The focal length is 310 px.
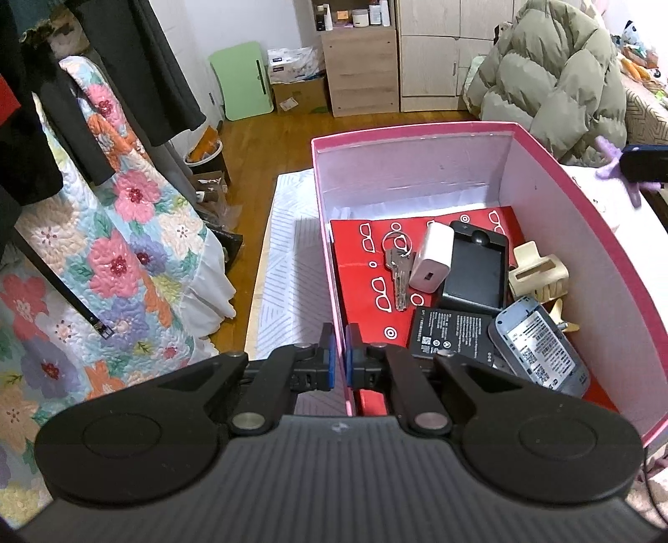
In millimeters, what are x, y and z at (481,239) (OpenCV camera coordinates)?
(129, -17, 257)

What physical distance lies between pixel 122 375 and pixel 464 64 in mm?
2264

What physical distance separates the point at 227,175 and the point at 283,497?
5.652ft

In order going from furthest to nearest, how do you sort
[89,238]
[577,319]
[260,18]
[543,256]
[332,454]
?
[260,18] > [89,238] > [543,256] > [577,319] > [332,454]

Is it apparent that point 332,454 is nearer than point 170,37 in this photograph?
Yes

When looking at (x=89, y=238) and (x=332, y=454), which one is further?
(x=89, y=238)

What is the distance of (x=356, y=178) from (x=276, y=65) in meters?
1.864

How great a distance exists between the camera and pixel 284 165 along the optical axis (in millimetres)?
1659

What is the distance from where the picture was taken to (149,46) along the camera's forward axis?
1.710 feet

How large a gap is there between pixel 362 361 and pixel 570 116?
0.931 metres

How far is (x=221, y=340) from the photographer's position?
102.8cm

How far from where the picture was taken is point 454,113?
183.7 cm

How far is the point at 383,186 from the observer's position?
0.289 m

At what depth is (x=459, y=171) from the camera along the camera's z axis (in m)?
0.283

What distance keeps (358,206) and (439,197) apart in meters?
0.086

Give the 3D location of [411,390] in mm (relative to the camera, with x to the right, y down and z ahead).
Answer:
(19, 33, 72)

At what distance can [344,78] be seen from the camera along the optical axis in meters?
1.709

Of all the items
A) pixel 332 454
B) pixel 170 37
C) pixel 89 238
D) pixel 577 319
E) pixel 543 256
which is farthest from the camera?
pixel 170 37

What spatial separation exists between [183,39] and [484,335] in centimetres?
222.6

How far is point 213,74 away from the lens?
187.7cm

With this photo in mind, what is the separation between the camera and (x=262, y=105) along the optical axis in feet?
6.854

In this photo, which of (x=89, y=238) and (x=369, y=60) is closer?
(x=89, y=238)

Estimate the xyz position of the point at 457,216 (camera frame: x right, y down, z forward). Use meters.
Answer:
(0.118, -0.041, 0.288)
